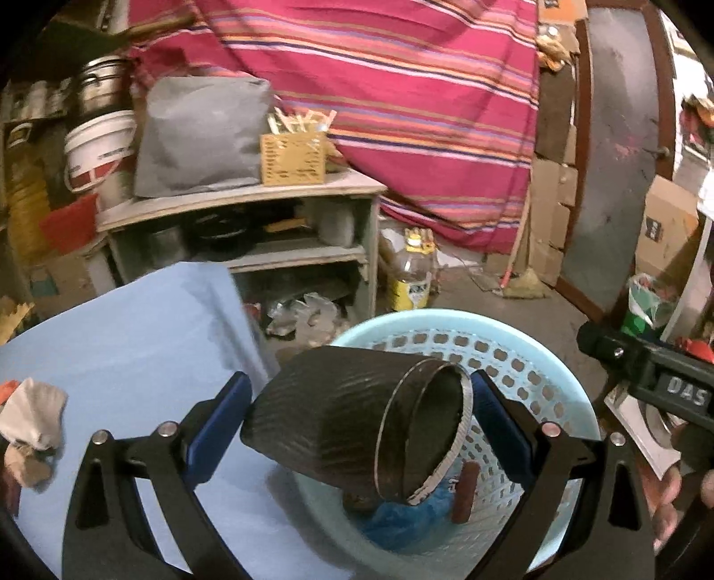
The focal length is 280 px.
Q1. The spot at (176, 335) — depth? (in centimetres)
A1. 25 centimetres

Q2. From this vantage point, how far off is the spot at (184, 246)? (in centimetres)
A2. 69 centimetres

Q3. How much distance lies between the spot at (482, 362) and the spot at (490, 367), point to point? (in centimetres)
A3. 1 centimetre

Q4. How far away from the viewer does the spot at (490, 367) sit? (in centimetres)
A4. 27 centimetres

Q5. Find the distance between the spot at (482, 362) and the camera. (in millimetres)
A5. 277 millimetres

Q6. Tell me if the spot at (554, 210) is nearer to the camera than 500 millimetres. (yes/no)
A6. no

